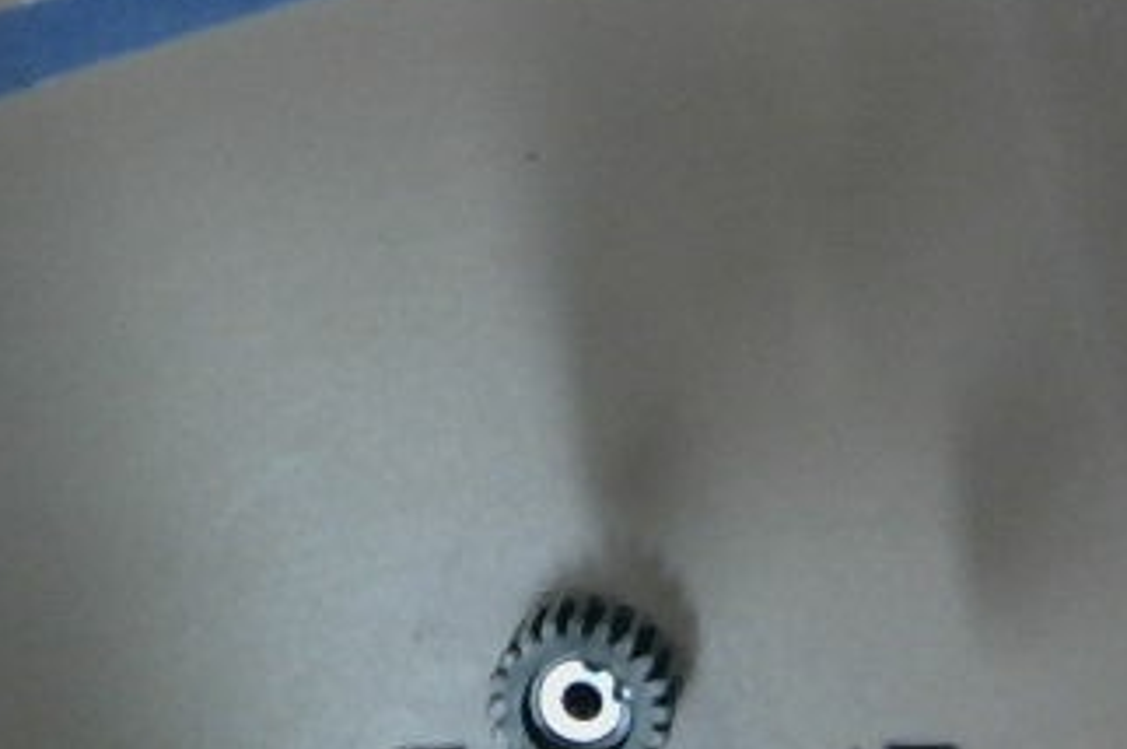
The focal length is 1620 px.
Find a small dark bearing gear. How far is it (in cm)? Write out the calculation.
Pixel: (589, 673)
Edge pixels: (495, 671), (671, 715)
Apparent size = √((671 − 495)² + (715 − 671)²) = 181 px
True size ≈ 2.2 cm
Depth = focal length × true size ÷ apparent size = 1620 × 2.2 ÷ 181 = 19.7 cm
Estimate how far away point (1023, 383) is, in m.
0.186
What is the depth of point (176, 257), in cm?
19.9
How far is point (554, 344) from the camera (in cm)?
19.3
